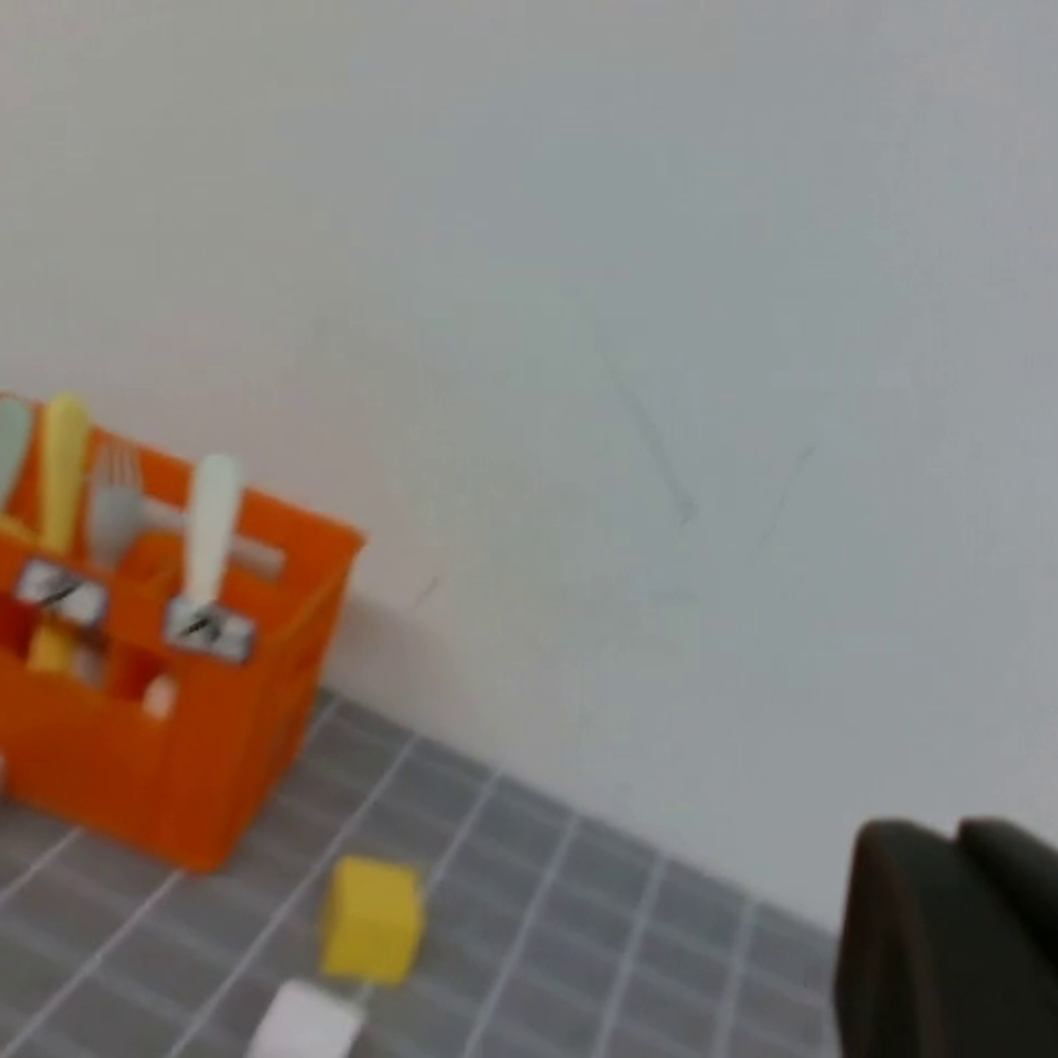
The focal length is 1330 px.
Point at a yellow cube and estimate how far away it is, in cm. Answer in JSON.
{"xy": [371, 920], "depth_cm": 54.0}
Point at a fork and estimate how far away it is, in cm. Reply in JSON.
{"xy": [117, 483], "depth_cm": 57.7}
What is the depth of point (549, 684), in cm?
69.7
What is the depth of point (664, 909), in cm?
65.5
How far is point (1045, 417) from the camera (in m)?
0.57
